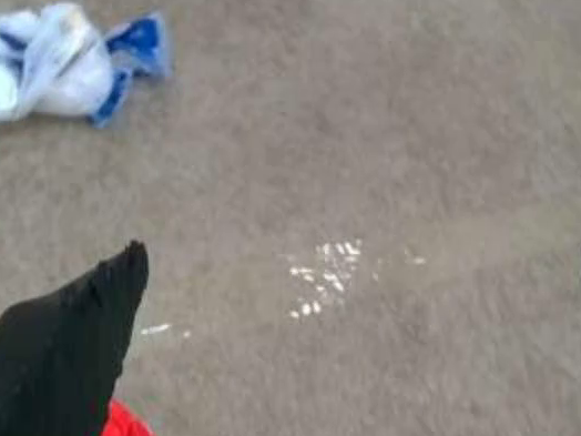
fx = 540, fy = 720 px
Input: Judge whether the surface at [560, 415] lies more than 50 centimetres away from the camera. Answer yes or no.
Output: No
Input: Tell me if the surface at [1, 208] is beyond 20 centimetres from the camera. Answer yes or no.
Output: Yes
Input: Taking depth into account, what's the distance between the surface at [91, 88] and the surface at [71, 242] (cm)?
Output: 9.6
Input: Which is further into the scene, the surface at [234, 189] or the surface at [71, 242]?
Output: surface at [234, 189]
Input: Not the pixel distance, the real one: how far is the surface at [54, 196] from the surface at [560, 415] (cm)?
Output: 36.8
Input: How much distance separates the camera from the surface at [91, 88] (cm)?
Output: 40.1
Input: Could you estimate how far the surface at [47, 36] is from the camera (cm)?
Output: 38.0
